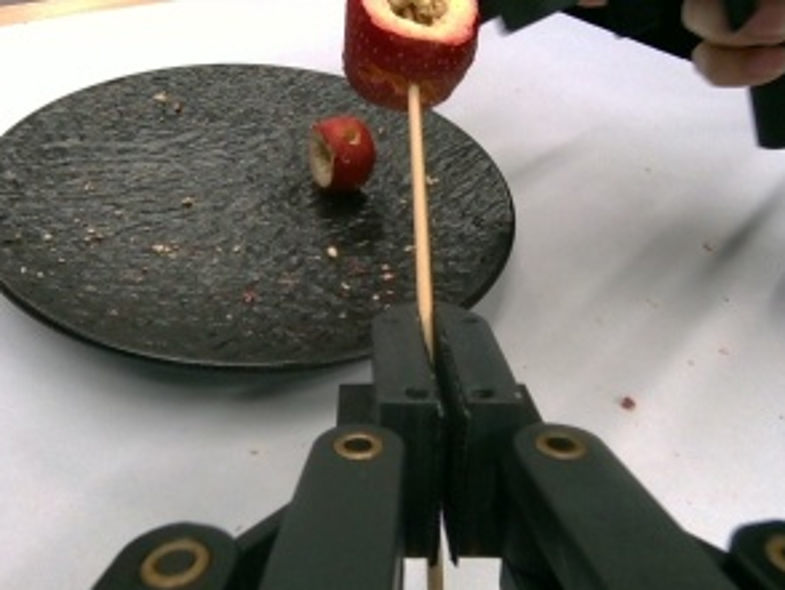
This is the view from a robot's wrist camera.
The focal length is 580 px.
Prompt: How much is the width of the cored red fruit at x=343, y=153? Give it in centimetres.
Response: 2.7

